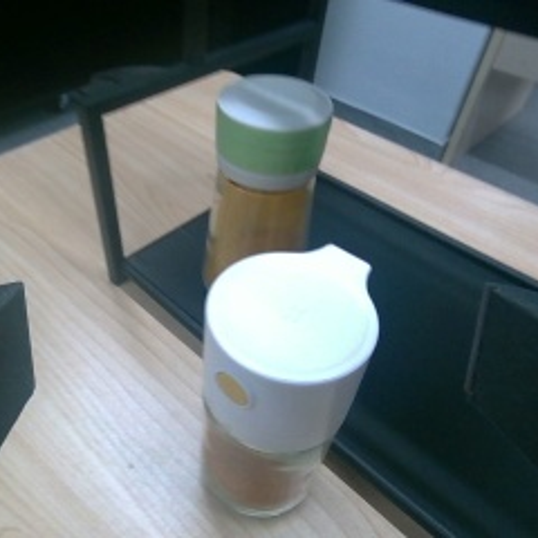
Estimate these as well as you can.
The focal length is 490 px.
Estimate the white cap @ x=290, y=341's real width, not how big it looks in the image. Best guess: 6.1 centimeters.
